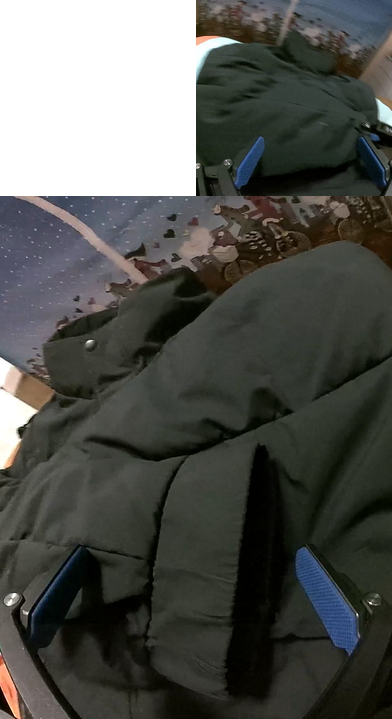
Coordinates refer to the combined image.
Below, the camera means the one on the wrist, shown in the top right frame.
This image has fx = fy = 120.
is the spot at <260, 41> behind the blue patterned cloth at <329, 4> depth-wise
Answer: Yep
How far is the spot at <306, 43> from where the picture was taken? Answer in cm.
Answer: 35.8 cm
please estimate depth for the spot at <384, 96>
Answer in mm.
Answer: 889 mm
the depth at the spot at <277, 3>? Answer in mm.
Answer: 573 mm
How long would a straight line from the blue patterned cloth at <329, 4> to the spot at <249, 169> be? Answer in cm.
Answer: 84.3 cm
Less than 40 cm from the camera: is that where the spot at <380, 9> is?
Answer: Nope
